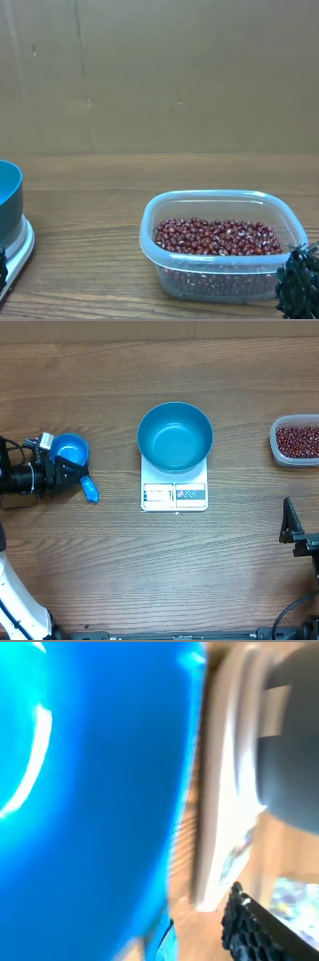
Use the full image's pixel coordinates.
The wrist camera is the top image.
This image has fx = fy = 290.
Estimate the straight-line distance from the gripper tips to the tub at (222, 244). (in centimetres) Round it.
23 cm

